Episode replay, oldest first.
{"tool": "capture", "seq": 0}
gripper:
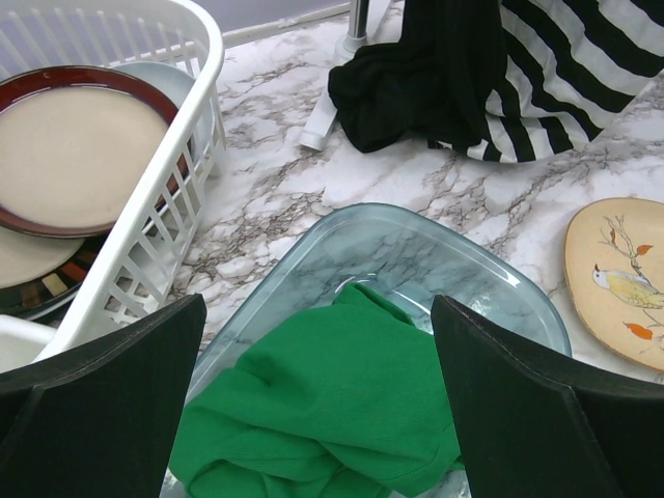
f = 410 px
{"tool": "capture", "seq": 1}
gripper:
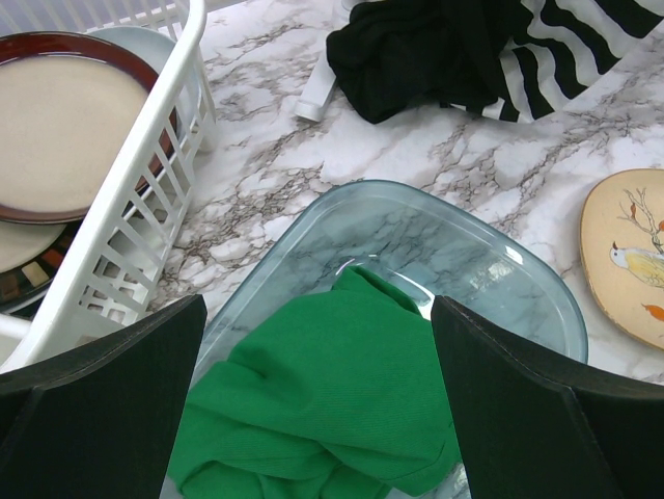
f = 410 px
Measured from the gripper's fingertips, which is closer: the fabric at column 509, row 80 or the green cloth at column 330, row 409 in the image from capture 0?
The green cloth
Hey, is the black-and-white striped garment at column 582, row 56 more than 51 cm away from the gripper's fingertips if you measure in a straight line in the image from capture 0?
No
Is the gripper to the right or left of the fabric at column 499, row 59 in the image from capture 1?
Left
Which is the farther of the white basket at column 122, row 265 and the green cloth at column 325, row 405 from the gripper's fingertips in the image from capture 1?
The white basket
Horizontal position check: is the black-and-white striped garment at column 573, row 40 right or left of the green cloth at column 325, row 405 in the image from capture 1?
Right
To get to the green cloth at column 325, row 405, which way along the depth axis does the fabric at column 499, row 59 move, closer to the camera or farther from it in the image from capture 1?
Closer
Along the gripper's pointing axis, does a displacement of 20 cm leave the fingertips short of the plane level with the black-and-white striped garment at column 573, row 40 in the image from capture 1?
Yes
